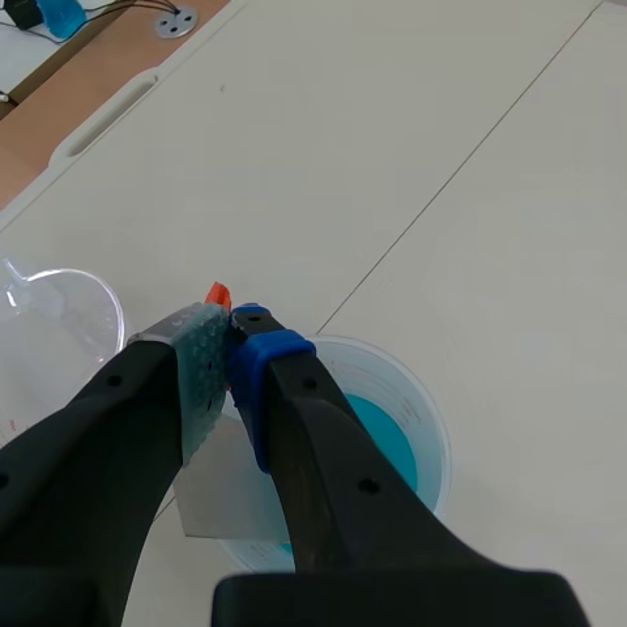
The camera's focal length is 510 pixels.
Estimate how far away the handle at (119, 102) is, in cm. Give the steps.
True size ≈ 12.7 cm
Edges: (50, 165), (157, 69)
Size in the image = sqrt((157 - 50)^2 + (165 - 69)^2) = 144 px
Distance = focal length * true size / size in the image = 510 * 12.7 / 144 = 45.0 cm
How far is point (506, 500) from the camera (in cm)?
24.3
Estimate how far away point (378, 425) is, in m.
0.230
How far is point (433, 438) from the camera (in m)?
0.189
